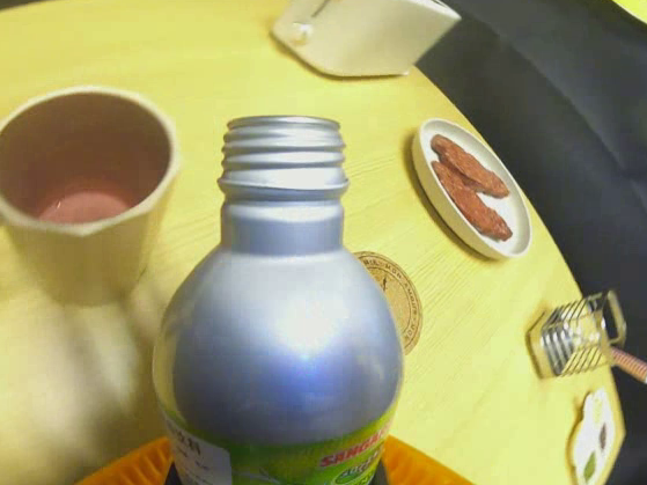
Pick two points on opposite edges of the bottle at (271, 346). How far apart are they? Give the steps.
Real size ≈ 5.9 cm
Edge pixels: (155, 376), (393, 316)
Size in the image = √((393 − 155)² + (376 − 316)²) = 245 px
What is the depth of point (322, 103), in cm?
34.9
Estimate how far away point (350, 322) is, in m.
0.08
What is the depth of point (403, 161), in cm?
35.3
